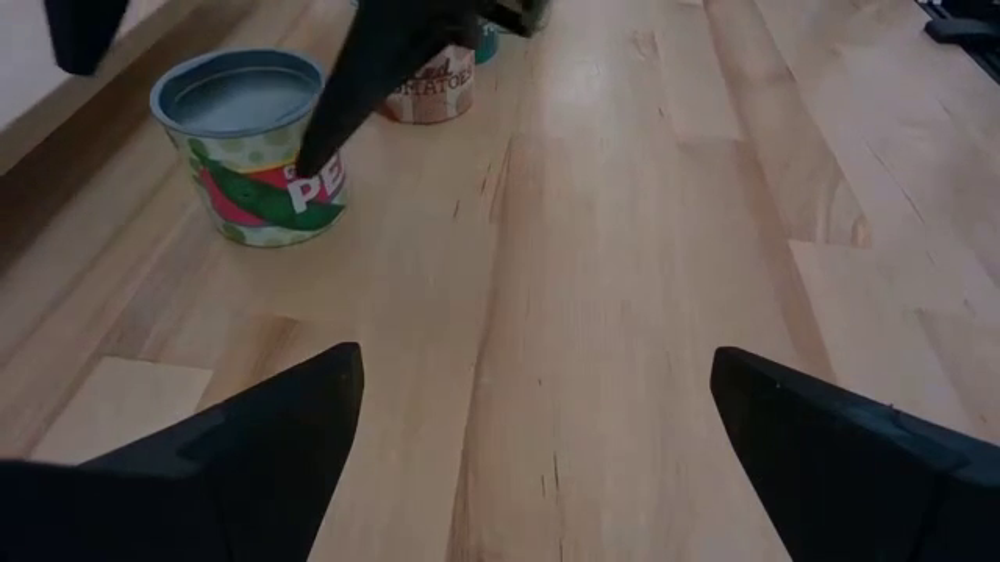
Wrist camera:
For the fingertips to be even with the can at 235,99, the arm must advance 12 cm.
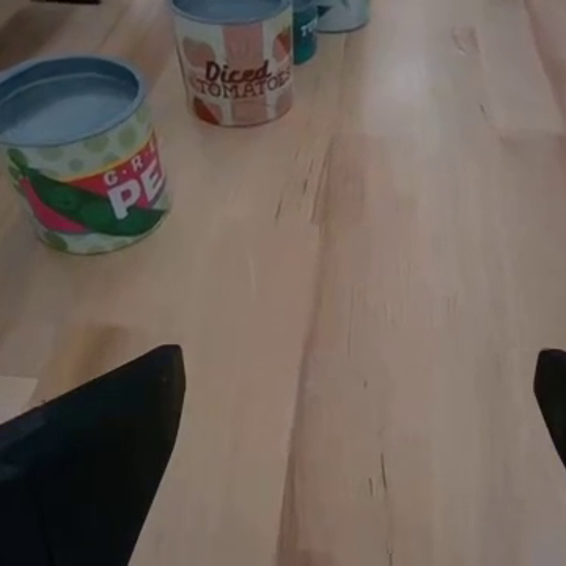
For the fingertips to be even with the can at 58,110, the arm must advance 12 cm.
